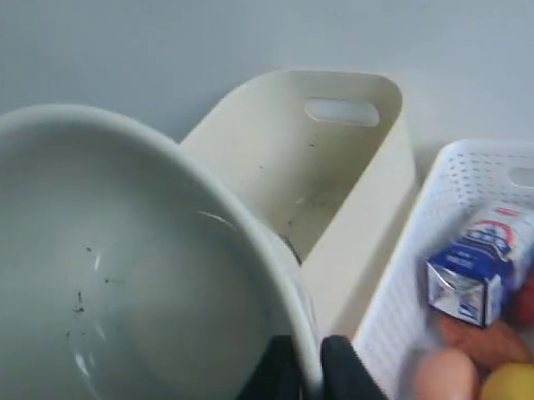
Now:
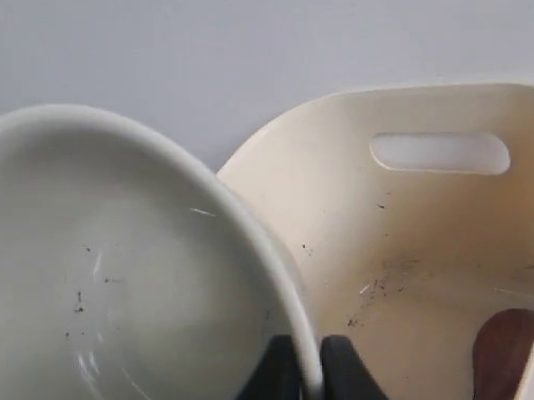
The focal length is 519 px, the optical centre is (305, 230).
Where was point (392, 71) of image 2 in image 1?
[317, 61]
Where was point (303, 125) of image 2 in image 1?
[264, 88]
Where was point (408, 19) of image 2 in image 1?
[325, 33]
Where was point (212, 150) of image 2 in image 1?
[201, 100]
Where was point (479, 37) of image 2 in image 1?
[361, 48]
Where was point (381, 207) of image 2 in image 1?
[312, 145]
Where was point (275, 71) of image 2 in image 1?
[248, 52]
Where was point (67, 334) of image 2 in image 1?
moved
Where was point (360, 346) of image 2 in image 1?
[293, 235]
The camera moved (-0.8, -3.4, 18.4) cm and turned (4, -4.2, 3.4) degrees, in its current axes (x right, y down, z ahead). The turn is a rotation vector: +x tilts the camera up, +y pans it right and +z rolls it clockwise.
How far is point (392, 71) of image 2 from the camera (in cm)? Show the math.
Same point in image 1: (317, 61)
Lens distortion: small
Without the rotation = (317, 61) rotated by (-4, 4.2, -3.4) degrees = (346, 98)
Parallax in x = 346 - 392 = -46 px
Pixels from centre = 346 - 305 = 41 px
Depth = (focal length · move right - pixels from centre · move ahead) / parallax = (519 · (-0.8) - 41 · 18.4) / (-46) = (-415.2 - 754.4) / (-46) = -1169.6 / (-46) = 25.4 cm
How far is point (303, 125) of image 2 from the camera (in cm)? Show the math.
Same point in image 1: (264, 88)
Lens distortion: small
Without the rotation = (264, 88) rotated by (-4, 4.2, -3.4) degrees = (295, 128)
Parallax in x = 295 - 303 = -8 px, too small to triangulate
Depth by eye ≈ 28.8 cm
